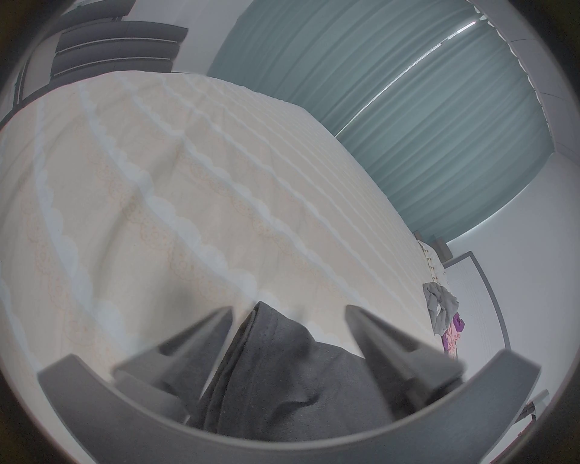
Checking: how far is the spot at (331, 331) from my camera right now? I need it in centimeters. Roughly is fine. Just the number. 15
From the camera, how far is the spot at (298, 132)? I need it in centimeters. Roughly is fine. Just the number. 46
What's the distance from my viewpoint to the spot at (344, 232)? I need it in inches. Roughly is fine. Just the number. 11
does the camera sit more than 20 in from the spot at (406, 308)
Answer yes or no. no
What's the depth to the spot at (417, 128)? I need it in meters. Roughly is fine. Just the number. 0.94
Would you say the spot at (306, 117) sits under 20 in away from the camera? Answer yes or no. no
